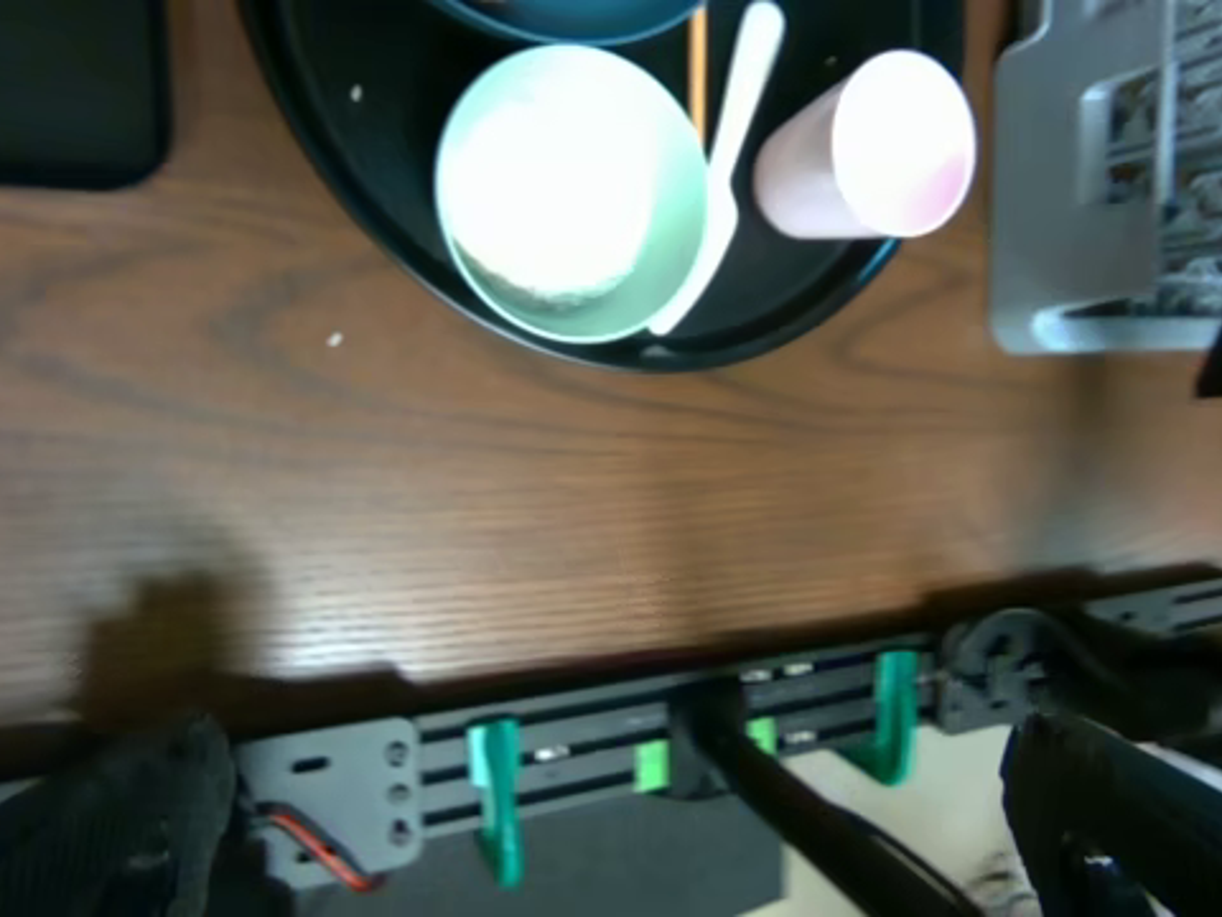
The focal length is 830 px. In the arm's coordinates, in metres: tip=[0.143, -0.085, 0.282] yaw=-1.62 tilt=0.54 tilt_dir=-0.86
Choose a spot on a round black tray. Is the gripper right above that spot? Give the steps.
Round black tray: at (370, 62)
Spot straight below the gripper: (352, 475)
Error right in the picture ≈ 0.008 m
Error up in the picture ≈ 0.175 m
Picture right, in the arm's axes = (cos(yaw), sin(yaw)) = (cos(-1.62), sin(-1.62)) = (-0.049, -0.999)
Picture up, in the arm's axes = (-sin(yaw), cos(yaw)) = (0.999, -0.049)
Move = error right * picture right + error up * picture up = 0.008 * (-0.049, -0.999) + 0.175 * (0.999, -0.049) = (0.174, -0.017) m
Goal = tip + move = (0.143, -0.085) + (0.174, -0.017) = (0.317, -0.102) m
Length of the move = sqrt(0.174^2 + (-0.017)^2) = 0.175 m
Lined up (within 0.02 m)? 0.175 >= 0.02, so no
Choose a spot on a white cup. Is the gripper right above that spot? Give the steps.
White cup: at (861, 177)
Spot straight below the gripper: (352, 475)
Error right in the picture ≈ 0.213 m
Error up in the picture ≈ 0.136 m
Picture right, in the arm's axes = (cos(yaw), sin(yaw)) = (cos(-1.62), sin(-1.62)) = (-0.049, -0.999)
Picture up, in the arm's axes = (-sin(yaw), cos(yaw)) = (0.999, -0.049)
Move = error right * picture right + error up * picture up = 0.213 * (-0.049, -0.999) + 0.136 * (0.999, -0.049) = (0.125, -0.219) m
Goal = tip + move = (0.143, -0.085) + (0.125, -0.219) = (0.268, -0.304) m
Length of the move = sqrt(0.125^2 + (-0.219)^2) = 0.252 m
Lined up (within 0.02 m)? 0.252 >= 0.02, so no
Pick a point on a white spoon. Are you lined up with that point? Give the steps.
White spoon: at (749, 54)
Spot straight below the gripper: (352, 475)
Error right in the picture ≈ 0.188 m
Error up in the picture ≈ 0.205 m
Picture right, in the arm's axes = (cos(yaw), sin(yaw)) = (cos(-1.62), sin(-1.62)) = (-0.049, -0.999)
Picture up, in the arm's axes = (-sin(yaw), cos(yaw)) = (0.999, -0.049)
Move = error right * picture right + error up * picture up = 0.188 * (-0.049, -0.999) + 0.205 * (0.999, -0.049) = (0.196, -0.198) m
Goal = tip + move = (0.143, -0.085) + (0.196, -0.198) = (0.339, -0.283) m
Length of the move = sqrt(0.196^2 + (-0.198)^2) = 0.279 m
Lined up (within 0.02 m)? 0.279 >= 0.02, so no
